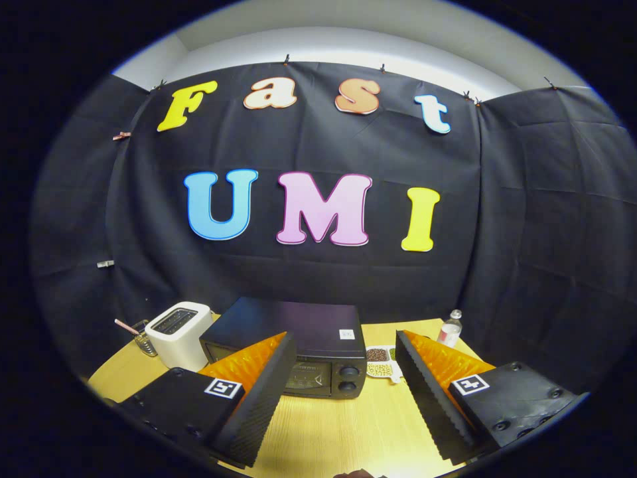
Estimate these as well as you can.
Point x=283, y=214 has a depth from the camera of 88.2 centimetres.
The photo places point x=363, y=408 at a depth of 31.9 centimetres.
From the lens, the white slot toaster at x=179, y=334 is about 39.0 centimetres away.
